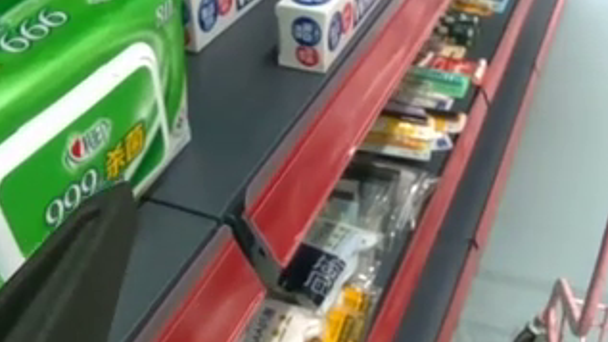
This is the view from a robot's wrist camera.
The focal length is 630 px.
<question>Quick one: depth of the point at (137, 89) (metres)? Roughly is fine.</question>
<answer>0.29</answer>
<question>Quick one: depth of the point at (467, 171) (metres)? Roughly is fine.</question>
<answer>1.53</answer>
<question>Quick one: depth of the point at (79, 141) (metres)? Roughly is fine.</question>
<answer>0.27</answer>
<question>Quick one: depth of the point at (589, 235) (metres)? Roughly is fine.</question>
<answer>1.56</answer>
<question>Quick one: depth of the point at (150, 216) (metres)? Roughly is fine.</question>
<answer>0.33</answer>
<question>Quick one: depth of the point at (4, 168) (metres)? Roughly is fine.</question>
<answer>0.24</answer>
